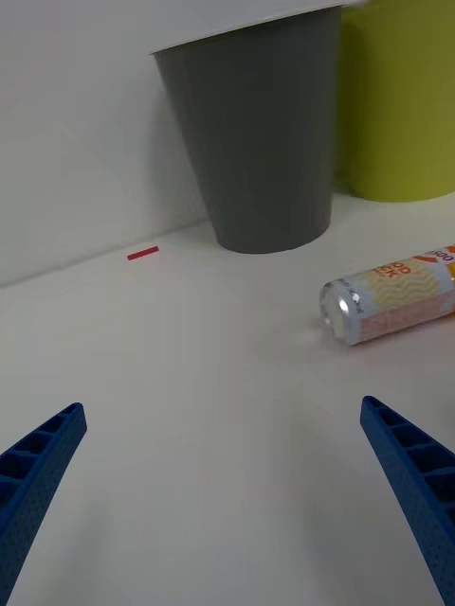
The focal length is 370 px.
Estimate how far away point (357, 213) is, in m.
0.502
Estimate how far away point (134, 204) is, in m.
0.539
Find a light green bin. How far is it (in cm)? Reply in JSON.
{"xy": [398, 104], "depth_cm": 42.7}
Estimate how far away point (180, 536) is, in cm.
20.6
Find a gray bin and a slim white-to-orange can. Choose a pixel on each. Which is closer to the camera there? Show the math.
Gray bin: at (261, 142), depth ≈ 37.6 cm
Slim white-to-orange can: at (392, 299), depth ≈ 27.3 cm
Comparison: 27.3 < 37.6
Closer: slim white-to-orange can
